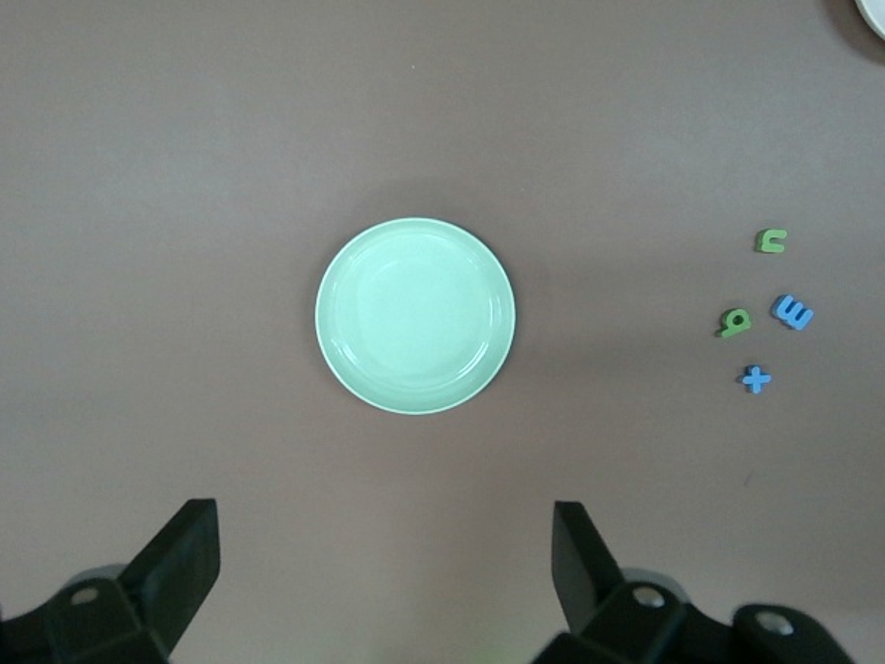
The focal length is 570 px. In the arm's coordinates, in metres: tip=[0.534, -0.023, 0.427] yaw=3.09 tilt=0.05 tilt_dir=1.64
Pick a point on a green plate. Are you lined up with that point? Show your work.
Green plate: at (413, 305)
Going straight down, the gripper lands at: (408, 321)
Gap right in the image ≈ 0.006 m
Gap up in the image ≈ 0.016 m
Image right, in the arm's axes = (cos(yaw), sin(yaw)) = (cos(3.09), sin(3.09)) = (-0.999, 0.052)
Image up, in the arm's axes = (-sin(yaw), cos(yaw)) = (-0.052, -0.999)
Move = gap right · image right + gap up · image up = 0.006 · (-0.999, 0.052) + 0.016 · (-0.052, -0.999) = (-0.007, -0.016) m
Target = tip + move = (0.534, -0.023) + (-0.007, -0.016) = (0.527, -0.039) m
Distance to move = √((-0.007)² + (-0.016)²) = 0.017 m
Lined up (within 0.02 m)? 0.017 < 0.02, so yes
